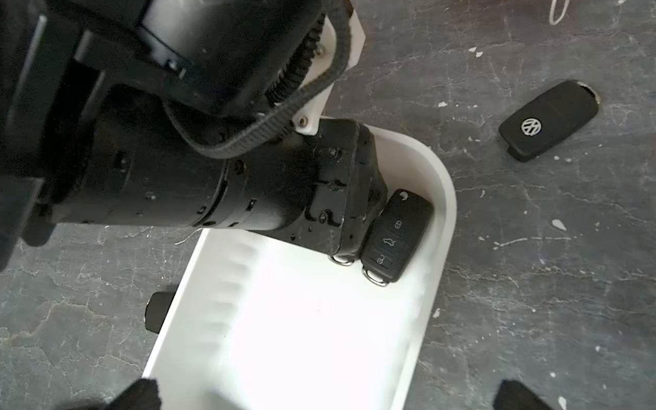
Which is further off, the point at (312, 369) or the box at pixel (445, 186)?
The point at (312, 369)
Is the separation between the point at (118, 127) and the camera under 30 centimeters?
Yep
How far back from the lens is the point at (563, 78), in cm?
Approx. 26.4 centimeters
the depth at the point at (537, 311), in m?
Approx. 0.230 meters
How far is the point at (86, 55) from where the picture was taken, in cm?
Approx. 8.5 centimeters
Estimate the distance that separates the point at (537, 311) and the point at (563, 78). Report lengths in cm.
Approx. 16.6 centimeters
